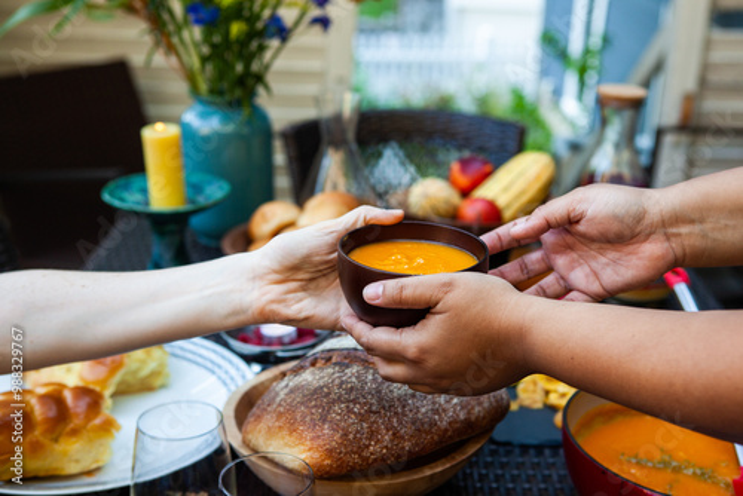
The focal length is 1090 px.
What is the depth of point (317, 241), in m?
1.176
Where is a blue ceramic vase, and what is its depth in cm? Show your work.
Pixel: (228, 161)
Endpoints: (219, 244), (223, 103)
Span in pixels = √((223 − 219)² + (244 − 103)²) = 141 px
True span ≈ 21.3 cm
Distance = focal length × true span / span in pixels = 1090 × 21.3 / 141 = 164.7 cm
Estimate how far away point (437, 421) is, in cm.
107.7
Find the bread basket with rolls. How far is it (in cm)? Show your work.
Pixel: (286, 220)
Endpoints: (222, 242), (354, 196)
Span in pixels = √((354 − 222)² + (242 − 196)²) = 140 px
True span ≈ 19.5 cm
Distance = focal length × true span / span in pixels = 1090 × 19.5 / 140 = 151.8 cm
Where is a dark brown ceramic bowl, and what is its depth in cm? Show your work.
Pixel: (370, 275)
Endpoints: (342, 288), (474, 235)
Span in pixels = √((474 − 342)² + (288 − 235)²) = 142 px
True span ≈ 13.8 cm
Distance = focal length × true span / span in pixels = 1090 × 13.8 / 142 = 105.9 cm
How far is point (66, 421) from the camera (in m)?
1.115
